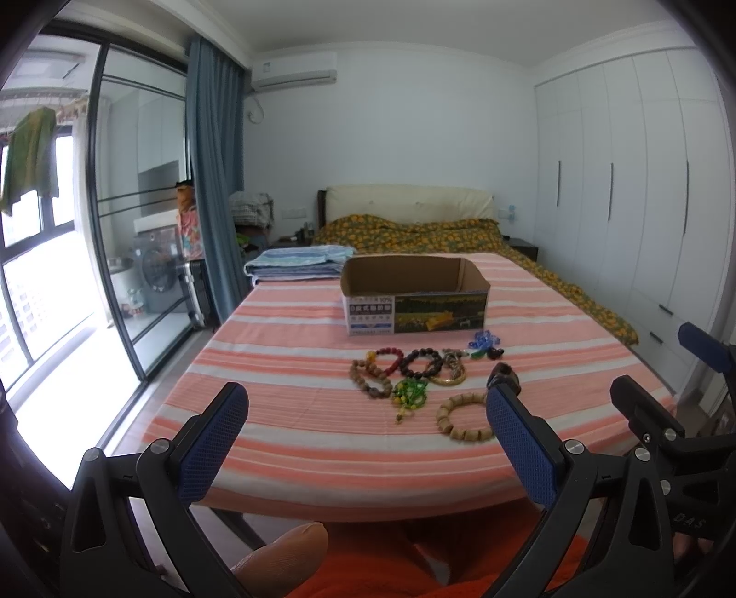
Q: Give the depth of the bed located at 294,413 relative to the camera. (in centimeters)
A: 35.2 cm.
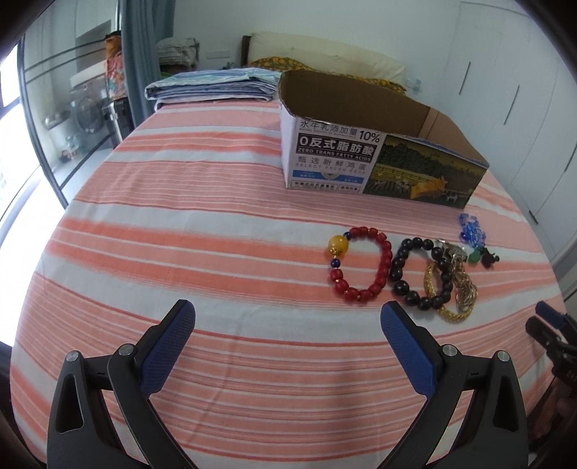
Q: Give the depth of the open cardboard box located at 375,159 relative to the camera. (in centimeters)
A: 20.1 cm.
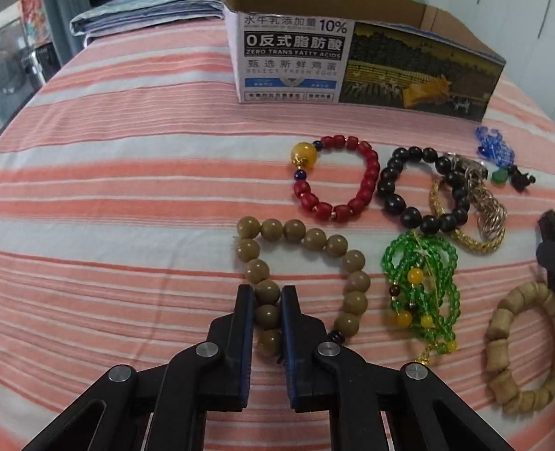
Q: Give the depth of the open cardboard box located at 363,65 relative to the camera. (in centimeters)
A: 20.0 cm.
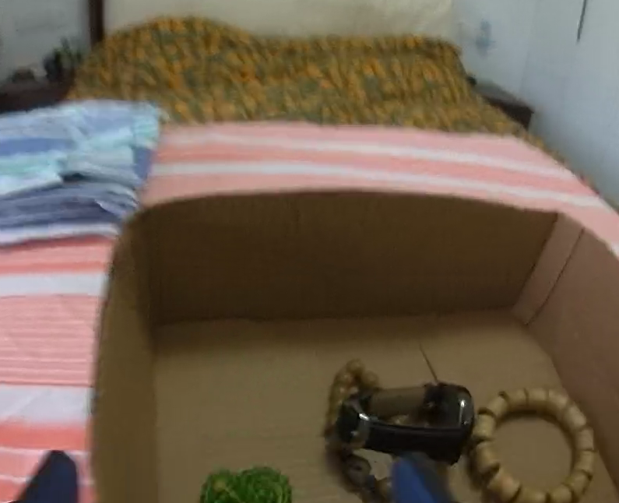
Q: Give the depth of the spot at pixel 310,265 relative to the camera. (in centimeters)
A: 28.8 cm.
